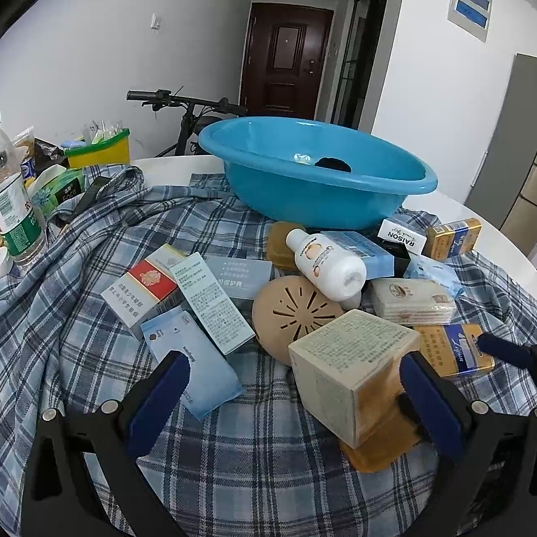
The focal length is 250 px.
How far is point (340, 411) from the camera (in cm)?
11.9
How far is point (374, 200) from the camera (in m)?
0.26
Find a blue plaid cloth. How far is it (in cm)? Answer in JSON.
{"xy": [259, 469], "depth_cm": 13.0}
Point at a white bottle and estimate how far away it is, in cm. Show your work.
Pixel: (328, 265)
Opposite edges: (308, 278), (340, 246)
Span in the image = √((340 - 308)² + (278 - 246)²) = 45 px
Real span ≈ 3.6 cm
Depth = focal length × real span / span in the image = 250 × 3.6 / 45 = 20.0 cm
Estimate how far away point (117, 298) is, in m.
0.18
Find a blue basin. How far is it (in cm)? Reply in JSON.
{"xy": [271, 162], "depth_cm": 21.0}
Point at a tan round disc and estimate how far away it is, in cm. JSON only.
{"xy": [289, 308], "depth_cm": 20.0}
